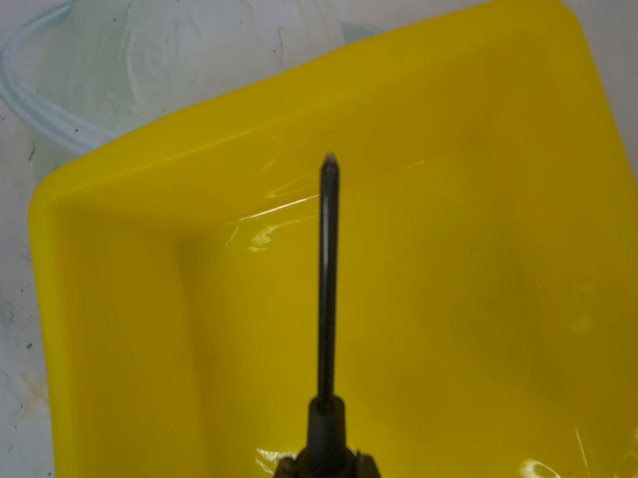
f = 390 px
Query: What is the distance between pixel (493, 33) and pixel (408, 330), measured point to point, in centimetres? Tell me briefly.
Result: About 11.0 centimeters, straight-line.
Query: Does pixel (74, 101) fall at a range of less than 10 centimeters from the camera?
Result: no
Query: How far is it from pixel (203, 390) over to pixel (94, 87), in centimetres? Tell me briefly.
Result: Estimated: 18.1 centimeters.
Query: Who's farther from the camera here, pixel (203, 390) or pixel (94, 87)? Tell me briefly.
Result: Probably pixel (94, 87).
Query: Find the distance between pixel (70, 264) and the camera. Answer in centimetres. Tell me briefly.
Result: Its depth is about 13.5 centimeters.
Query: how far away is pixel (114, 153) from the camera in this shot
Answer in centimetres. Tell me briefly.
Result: Around 13.2 centimeters.
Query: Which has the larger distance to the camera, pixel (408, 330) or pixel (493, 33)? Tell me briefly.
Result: It's pixel (408, 330).
